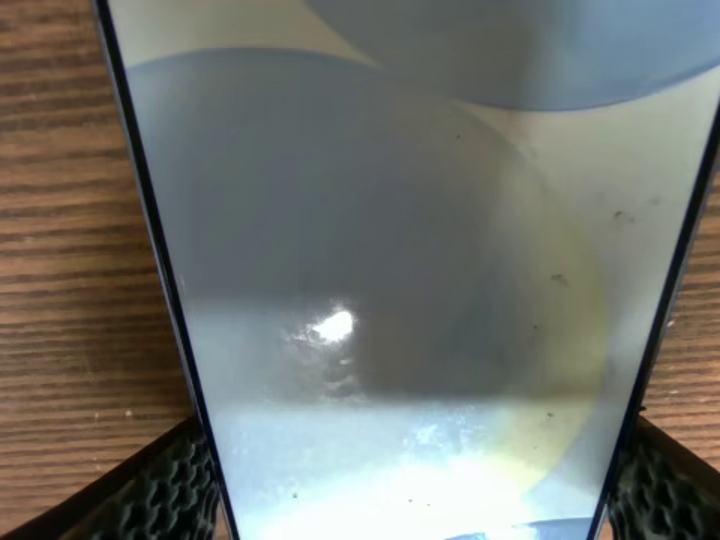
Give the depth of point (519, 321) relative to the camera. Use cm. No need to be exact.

8 cm

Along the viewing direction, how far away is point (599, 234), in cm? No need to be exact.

7 cm

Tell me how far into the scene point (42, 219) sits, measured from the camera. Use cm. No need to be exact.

8 cm

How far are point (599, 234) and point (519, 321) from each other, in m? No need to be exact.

0.02 m

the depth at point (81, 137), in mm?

72 mm

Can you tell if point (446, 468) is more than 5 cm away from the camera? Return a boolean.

True

